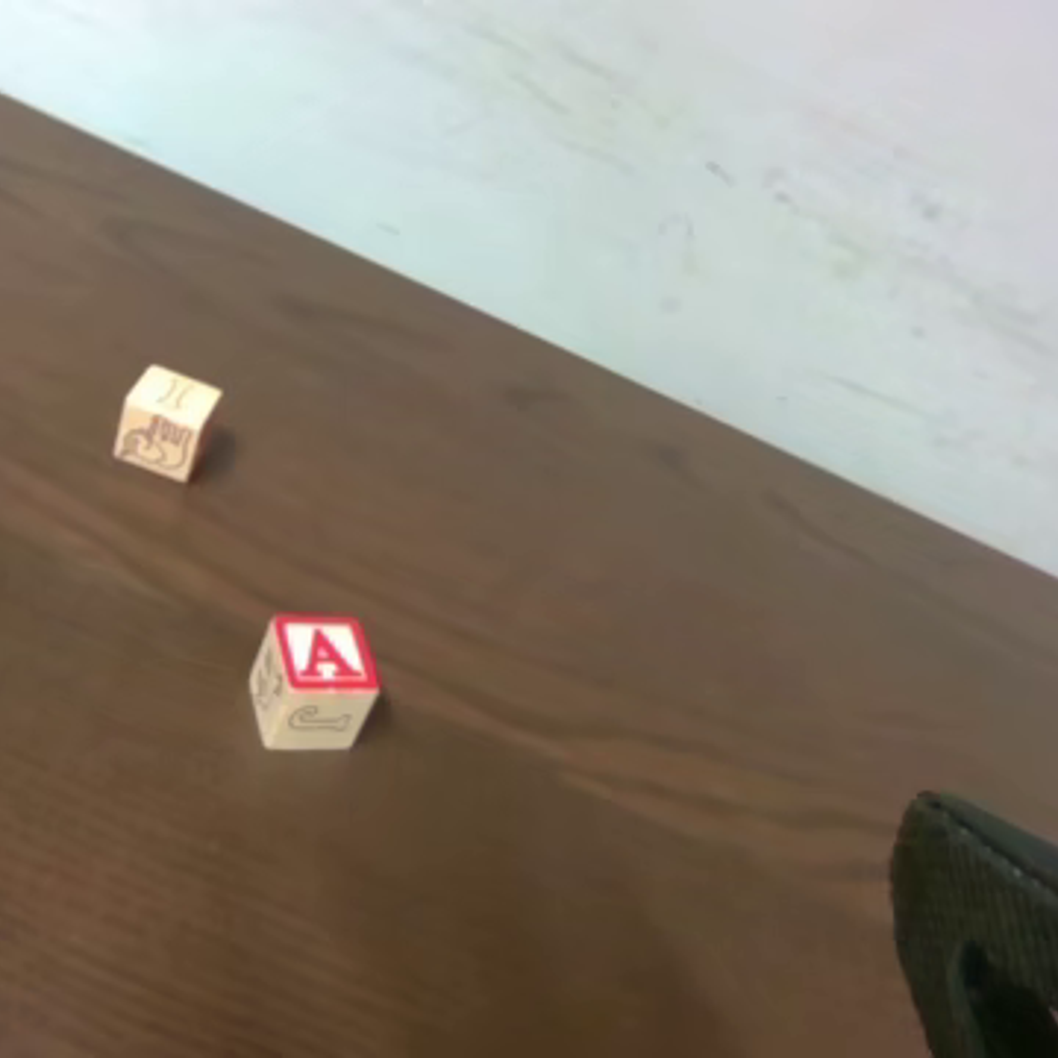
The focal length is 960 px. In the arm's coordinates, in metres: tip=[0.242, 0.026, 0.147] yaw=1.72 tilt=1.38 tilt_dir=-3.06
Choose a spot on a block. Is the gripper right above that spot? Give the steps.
Block: at (315, 671)
Where the gripper would land: below the image
Error right in the image ≈ 0.011 m
Error up in the image ≈ 0.151 m
Image right, in the arm's axes = (cos(yaw), sin(yaw)) = (cos(1.72), sin(1.72)) = (-0.149, 0.989)
Image up, in the arm's axes = (-sin(yaw), cos(yaw)) = (-0.989, -0.149)
Move = error right × image right + error up × image up = 0.011 × (-0.149, 0.989) + 0.151 × (-0.989, -0.149) = (-0.151, -0.012) m
Target = tip + move = (0.242, 0.026) + (-0.151, -0.012) = (0.091, 0.014) m
Length of the move = √((-0.151)² + (-0.012)²) = 0.151 m
Lined up (within 0.02 m)? 0.151 ≥ 0.02, so no
